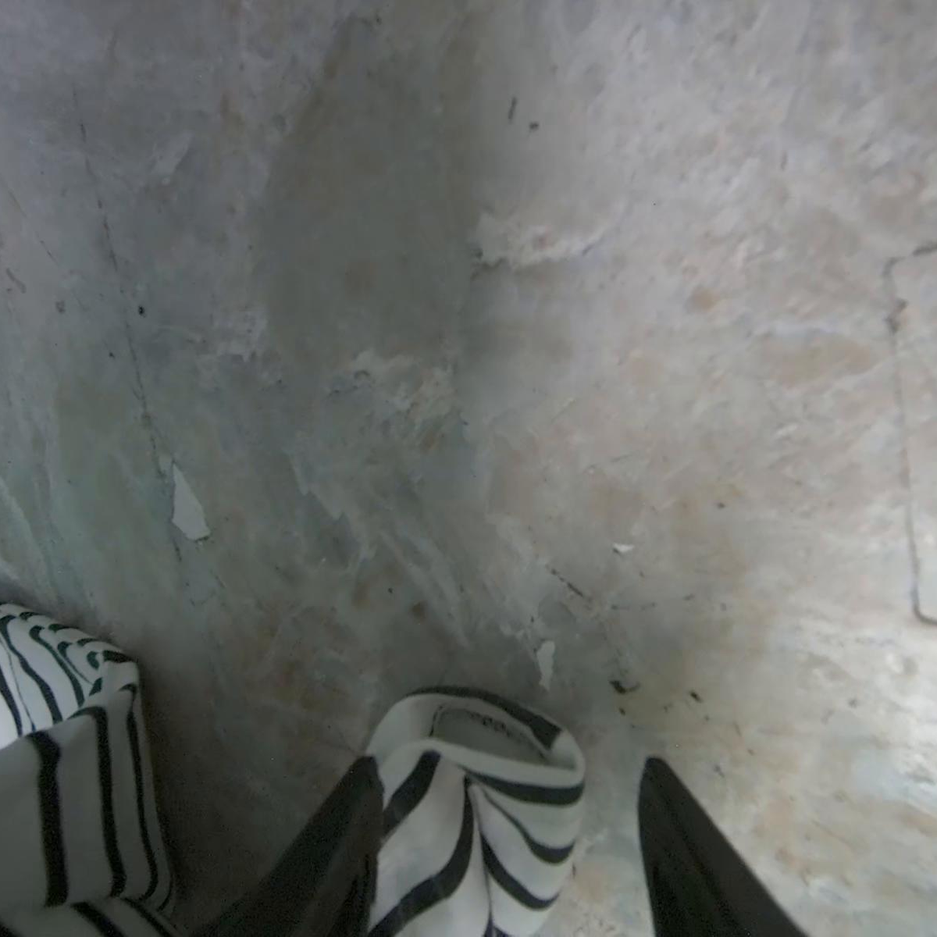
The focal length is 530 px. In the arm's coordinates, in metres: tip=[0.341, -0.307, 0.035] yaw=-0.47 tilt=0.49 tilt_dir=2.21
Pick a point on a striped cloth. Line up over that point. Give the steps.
Striped cloth: pixel (477, 813)
Where the gripper would land: (559, 690)
Offset right in the picture ~ -0.011 m
Offset up in the picture ~ -0.018 m
Picture right, in the arm's axes = (cos(yaw), sin(yaw)) = (cos(-0.47), sin(-0.47)) = (0.892, -0.453)
Picture up, in the arm's axes = (-sin(yaw), cos(yaw)) = (0.453, 0.892)
Move = offset right * picture right + offset up * picture up = -0.011 * (0.892, -0.453) + (-0.018) * (0.453, 0.892) = (-0.018, -0.011) m
Target = tip + move = (0.341, -0.307) + (-0.018, -0.011) = (0.323, -0.318) m
Distance to move = sqrt((-0.018)**2 + (-0.011)**2) = 0.021 m
Lined up before the move (within 0.02 m)? 0.021 >= 0.02, so no
